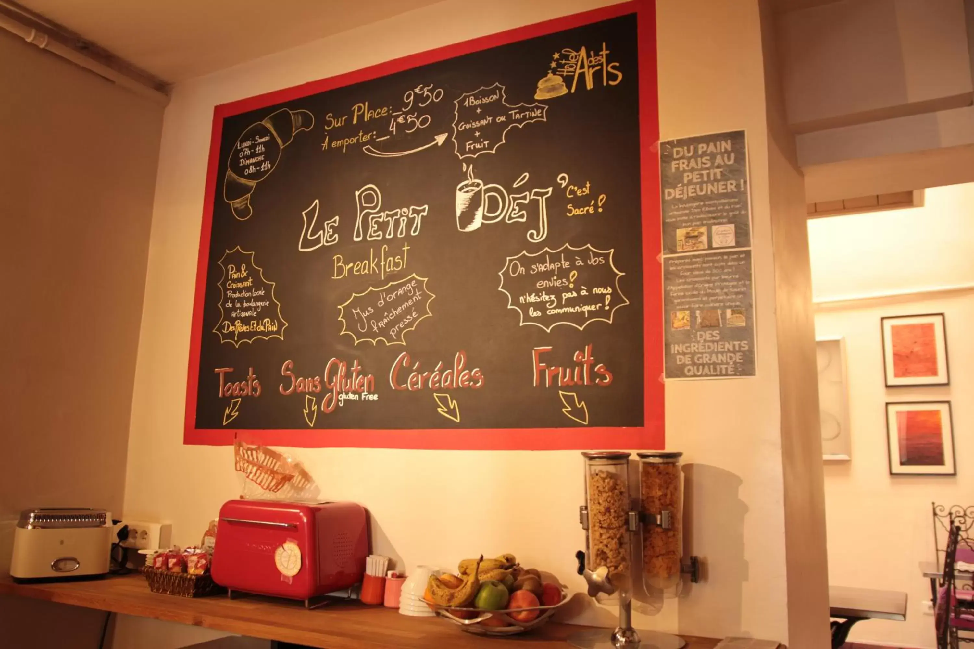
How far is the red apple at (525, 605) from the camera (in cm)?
180.1
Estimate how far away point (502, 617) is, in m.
1.796
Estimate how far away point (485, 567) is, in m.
1.946
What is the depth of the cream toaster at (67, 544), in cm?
248.8
